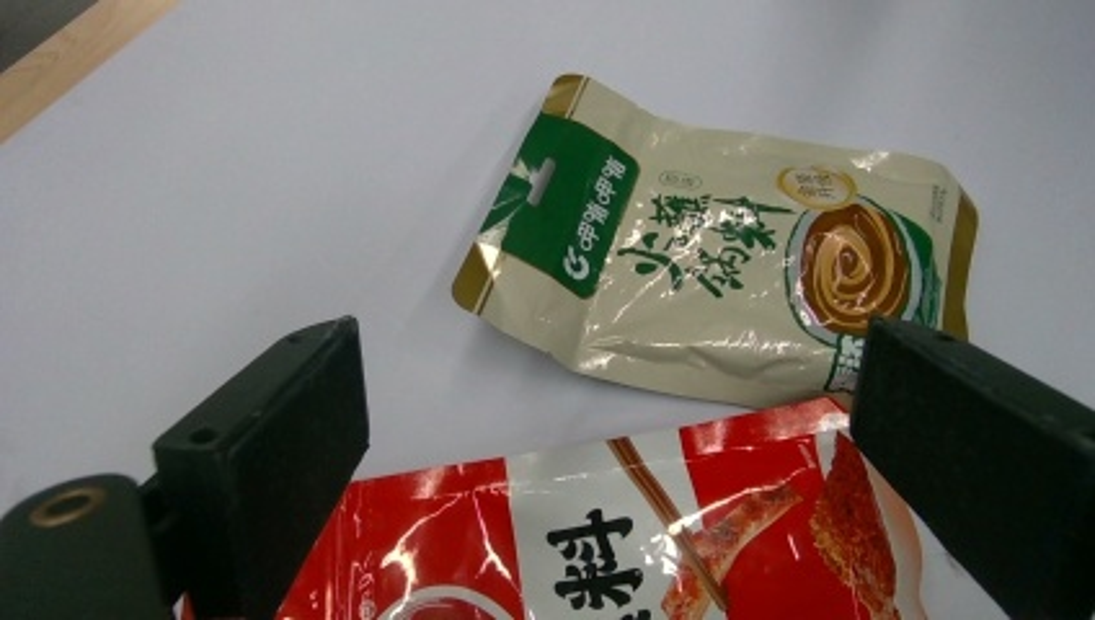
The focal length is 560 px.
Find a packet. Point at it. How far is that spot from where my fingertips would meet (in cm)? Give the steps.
Where the fingertips would meet: pixel (596, 347), depth ≈ 11.4 cm
Packet: pixel (693, 254), depth ≈ 21.2 cm
Ahead = object depth - fingertip depth = 21.2 - 11.4 = 9.8 cm
Right of the fingertips ≈ 4.5 cm
Down from the fingertips ≈ -2.9 cm
Straight-line distance = sqrt(ahead^2 + right^2 + down^2) = sqrt(9.8^2 + 4.5^2 + (-2.9)^2) = 11.2 cm
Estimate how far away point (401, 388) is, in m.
0.206
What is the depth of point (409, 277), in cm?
22.6
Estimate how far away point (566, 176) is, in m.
0.222
